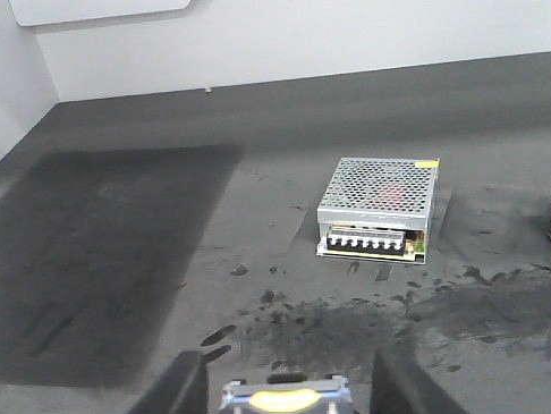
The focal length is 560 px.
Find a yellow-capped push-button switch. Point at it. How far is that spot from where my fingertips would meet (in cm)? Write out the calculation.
Where the fingertips would meet: pixel (292, 387), depth ≈ 12.0 cm
Yellow-capped push-button switch: pixel (296, 399), depth ≈ 10.7 cm
Ahead = object depth − fingertip depth = 10.7 − 12.0 = -1.3 cm
Right of the fingertips ≈ 0.1 cm
Down from the fingertips ≈ -0.1 cm
Distance = √(ahead² + right² + down²) = √((-1.3)² + 0.1² + (-0.1)²) = 1.3 cm
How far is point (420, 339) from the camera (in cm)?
41.4
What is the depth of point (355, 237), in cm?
49.8
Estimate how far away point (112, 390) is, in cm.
40.5
